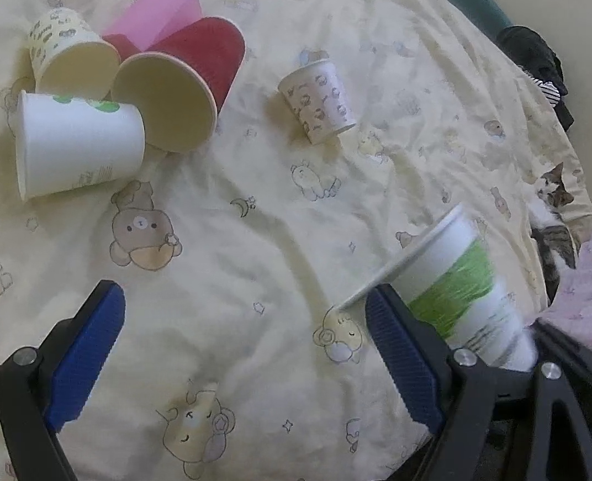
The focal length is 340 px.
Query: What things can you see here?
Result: There are several paper cups, a cream sheet with cartoon animals, a cat at the right edge, and the gripper's jaws.
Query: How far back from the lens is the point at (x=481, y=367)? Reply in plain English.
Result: It's roughly 0.076 m from the lens.
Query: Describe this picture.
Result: A gripper hangs over a cream, cartoon-print sheet with paper cups scattered on it, with a green and white cup close to the right jaw.
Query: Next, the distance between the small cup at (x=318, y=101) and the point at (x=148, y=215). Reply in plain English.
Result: Estimated: 0.193 m.
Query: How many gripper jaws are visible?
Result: Two gripper jaws are visible.
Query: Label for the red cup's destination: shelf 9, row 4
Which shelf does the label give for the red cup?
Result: Shelf 9
